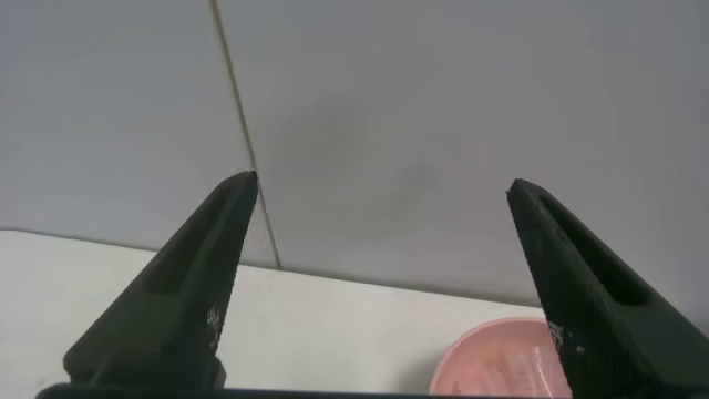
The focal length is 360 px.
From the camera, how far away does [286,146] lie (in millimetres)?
251

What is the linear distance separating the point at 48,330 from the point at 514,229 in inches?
15.90

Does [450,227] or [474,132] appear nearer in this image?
[474,132]

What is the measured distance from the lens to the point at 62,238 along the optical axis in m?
0.385

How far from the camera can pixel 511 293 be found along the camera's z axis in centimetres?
32.9

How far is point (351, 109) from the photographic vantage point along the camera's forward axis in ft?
0.725

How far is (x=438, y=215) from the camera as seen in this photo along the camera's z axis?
0.275 m

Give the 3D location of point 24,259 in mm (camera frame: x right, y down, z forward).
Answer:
(-335, 58, 365)

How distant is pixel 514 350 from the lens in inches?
10.04

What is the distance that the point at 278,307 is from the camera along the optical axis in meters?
0.326

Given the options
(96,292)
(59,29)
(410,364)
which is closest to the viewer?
(59,29)

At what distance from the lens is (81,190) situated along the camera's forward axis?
1.059 ft

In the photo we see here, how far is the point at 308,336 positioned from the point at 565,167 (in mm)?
234

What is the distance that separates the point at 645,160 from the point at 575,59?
3.44 inches

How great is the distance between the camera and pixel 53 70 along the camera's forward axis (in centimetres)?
23.4

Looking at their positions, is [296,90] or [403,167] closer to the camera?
[296,90]

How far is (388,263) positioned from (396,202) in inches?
3.05

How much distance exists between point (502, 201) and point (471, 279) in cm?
9.9

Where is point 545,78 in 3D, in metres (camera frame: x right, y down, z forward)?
(0.103, -0.067, 0.190)

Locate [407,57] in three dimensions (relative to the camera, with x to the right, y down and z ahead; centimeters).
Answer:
(3.0, -7.9, 19.3)

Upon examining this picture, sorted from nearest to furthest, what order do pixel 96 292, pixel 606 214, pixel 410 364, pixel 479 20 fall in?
pixel 479 20, pixel 606 214, pixel 410 364, pixel 96 292

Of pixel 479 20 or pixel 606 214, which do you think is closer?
pixel 479 20

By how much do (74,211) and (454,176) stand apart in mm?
355
